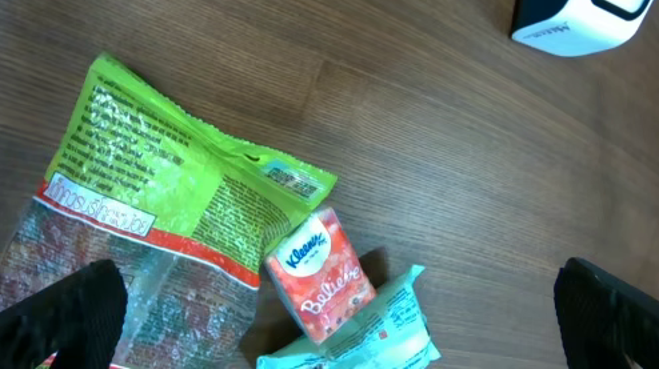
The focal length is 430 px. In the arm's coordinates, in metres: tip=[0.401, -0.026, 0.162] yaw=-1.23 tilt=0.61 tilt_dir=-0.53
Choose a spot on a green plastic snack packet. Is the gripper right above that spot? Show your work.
Green plastic snack packet: pixel (168, 197)
Spot straight below the gripper: (212, 177)
Error right in the picture ≈ -0.020 m
Error up in the picture ≈ -0.009 m
Picture right, in the arm's axes = (cos(yaw), sin(yaw)) = (cos(-1.23), sin(-1.23)) = (0.334, -0.942)
Picture up, in the arm's axes = (-sin(yaw), cos(yaw)) = (0.942, 0.334)
Move = error right * picture right + error up * picture up = -0.020 * (0.334, -0.942) + (-0.009) * (0.942, 0.334) = (-0.015, 0.016) m
Target = tip + move = (0.401, -0.026) + (-0.015, 0.016) = (0.386, -0.010) m
Distance to move = sqrt((-0.015)^2 + 0.016^2) = 0.022 m
Lined up (within 0.02 m)? 0.022 >= 0.02, so no
